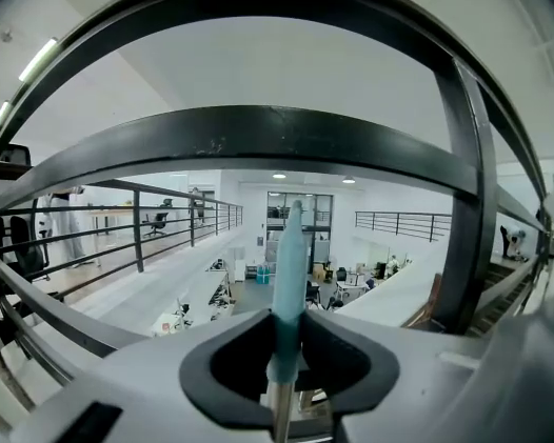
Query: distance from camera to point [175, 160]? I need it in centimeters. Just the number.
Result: 8.4
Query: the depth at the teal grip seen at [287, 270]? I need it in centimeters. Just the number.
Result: 8.9
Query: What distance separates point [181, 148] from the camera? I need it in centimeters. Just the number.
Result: 7.9
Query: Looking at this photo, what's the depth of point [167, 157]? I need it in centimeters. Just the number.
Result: 8.1
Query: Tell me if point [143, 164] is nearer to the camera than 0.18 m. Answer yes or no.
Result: yes
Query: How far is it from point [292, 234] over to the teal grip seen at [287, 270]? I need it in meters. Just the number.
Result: 0.022
